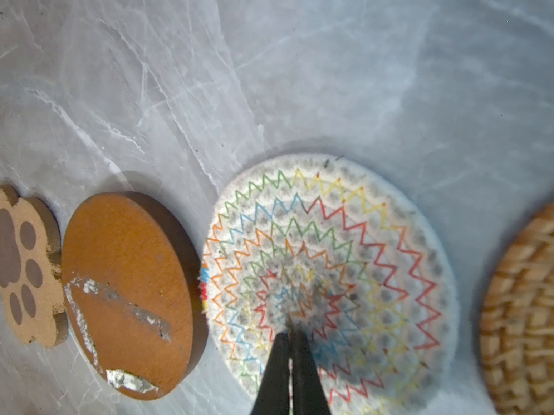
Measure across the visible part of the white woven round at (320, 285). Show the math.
True size ~ 10.0 cm
Opposite edges: (204, 246), (456, 331)
Size in the image = sqrt((456 - 204)**2 + (331 - 246)**2) = 266 px
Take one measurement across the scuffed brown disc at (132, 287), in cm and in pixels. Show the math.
True size ~ 10.6 cm
Opposite edges: (121, 193), (145, 399)
Size in the image = sqrt((145 - 121)**2 + (399 - 193)**2) = 207 px
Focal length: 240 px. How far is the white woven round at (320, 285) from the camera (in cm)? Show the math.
Distance from the camera = focal length * true size / size in the image = 240 * 10.0 / 266 = 9.0 cm
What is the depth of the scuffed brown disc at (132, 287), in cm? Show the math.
Distance from the camera = focal length * true size / size in the image = 240 * 10.6 / 207 = 12.3 cm
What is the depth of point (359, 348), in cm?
8.7
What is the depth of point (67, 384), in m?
0.19
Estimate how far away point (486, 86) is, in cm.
7.1
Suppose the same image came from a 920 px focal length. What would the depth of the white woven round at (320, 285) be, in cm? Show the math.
Distance from the camera = focal length * true size / size in the image = 920 * 10.0 / 266 = 34.6 cm
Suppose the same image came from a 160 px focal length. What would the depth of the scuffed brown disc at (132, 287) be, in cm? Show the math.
Distance from the camera = focal length * true size / size in the image = 160 * 10.6 / 207 = 8.2 cm
